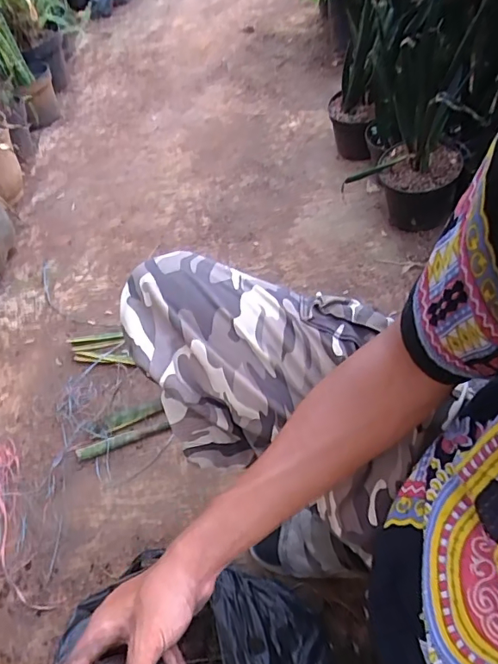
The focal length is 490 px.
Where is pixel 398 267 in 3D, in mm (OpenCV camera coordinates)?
(269, -115, 873)

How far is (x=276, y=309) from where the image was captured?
18.24 inches

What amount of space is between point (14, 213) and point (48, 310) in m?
0.299

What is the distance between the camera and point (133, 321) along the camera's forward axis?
1.518 ft

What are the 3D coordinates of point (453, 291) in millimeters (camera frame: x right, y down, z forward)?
(132, -26, 313)

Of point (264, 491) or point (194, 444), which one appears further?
point (194, 444)

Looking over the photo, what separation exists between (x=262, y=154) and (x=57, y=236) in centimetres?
50.7

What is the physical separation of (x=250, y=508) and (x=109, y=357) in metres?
0.519

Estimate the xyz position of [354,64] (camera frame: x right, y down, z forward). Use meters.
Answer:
(0.208, -0.528, 0.960)

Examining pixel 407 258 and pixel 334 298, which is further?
pixel 407 258

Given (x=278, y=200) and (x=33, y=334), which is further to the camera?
(x=278, y=200)

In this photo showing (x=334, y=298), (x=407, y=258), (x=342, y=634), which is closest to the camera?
(x=334, y=298)

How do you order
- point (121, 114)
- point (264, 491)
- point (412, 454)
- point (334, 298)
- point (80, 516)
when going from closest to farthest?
1. point (264, 491)
2. point (412, 454)
3. point (334, 298)
4. point (80, 516)
5. point (121, 114)

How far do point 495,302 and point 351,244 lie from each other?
64.2 cm

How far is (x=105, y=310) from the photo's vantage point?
92.5cm

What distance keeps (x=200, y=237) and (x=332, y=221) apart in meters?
0.273

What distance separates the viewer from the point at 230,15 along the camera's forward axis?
5.261 feet

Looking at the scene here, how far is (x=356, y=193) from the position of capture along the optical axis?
1004mm

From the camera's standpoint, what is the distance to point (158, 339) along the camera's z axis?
45.1 centimetres

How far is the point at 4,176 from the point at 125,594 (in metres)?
1.018

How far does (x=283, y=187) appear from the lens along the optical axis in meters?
1.062

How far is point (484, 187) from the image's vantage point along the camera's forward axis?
0.902ft

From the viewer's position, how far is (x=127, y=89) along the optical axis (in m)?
1.435
